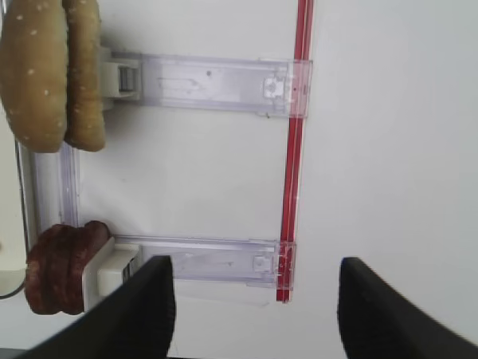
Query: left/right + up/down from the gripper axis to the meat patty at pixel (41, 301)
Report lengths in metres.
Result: left by 0.132 metres, then down by 0.085 metres
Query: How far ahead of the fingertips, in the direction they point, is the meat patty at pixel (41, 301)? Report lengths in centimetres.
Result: about 10.0 centimetres
